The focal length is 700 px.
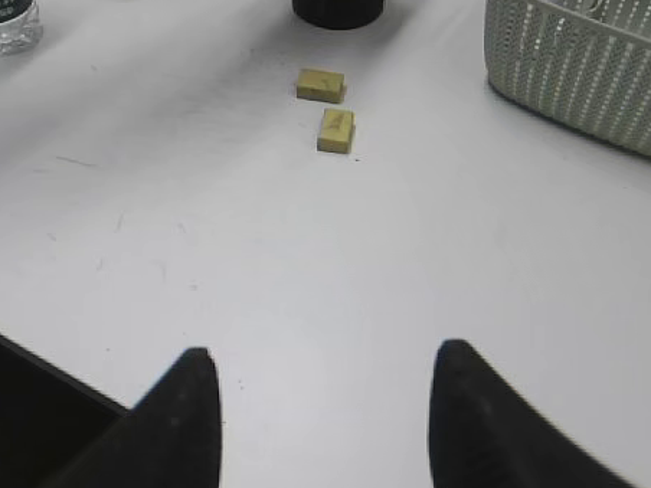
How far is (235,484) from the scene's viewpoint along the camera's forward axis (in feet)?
1.108

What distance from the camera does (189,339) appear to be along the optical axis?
38.8 centimetres

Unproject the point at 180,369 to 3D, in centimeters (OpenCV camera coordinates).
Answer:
(-2.2, 1.9, 10.8)

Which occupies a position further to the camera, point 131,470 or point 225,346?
point 225,346

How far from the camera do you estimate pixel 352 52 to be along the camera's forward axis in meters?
0.550

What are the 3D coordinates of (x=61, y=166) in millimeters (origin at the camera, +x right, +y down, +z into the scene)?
(-173, -51, 468)

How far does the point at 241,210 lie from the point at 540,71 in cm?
21.9

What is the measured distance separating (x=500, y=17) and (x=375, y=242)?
0.574 ft

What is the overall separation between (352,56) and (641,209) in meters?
0.238

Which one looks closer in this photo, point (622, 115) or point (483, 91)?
point (622, 115)

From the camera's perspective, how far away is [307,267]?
0.419 metres

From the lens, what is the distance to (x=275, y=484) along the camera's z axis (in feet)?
1.108

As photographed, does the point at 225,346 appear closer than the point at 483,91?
Yes

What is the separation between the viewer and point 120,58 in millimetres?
538

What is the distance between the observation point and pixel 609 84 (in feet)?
1.472

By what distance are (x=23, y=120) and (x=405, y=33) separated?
0.292 metres

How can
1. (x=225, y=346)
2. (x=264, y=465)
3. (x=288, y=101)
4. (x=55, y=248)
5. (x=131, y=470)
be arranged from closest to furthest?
1. (x=131, y=470)
2. (x=264, y=465)
3. (x=225, y=346)
4. (x=55, y=248)
5. (x=288, y=101)

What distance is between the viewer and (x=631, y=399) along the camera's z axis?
1.203ft

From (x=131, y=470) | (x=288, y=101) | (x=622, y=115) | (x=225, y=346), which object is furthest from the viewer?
(x=288, y=101)

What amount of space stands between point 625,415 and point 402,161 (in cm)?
21.0

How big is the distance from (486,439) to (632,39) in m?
0.393

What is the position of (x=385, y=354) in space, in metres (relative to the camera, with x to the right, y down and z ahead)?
(0.032, 0.060, 0.382)

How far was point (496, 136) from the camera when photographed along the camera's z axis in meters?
0.493
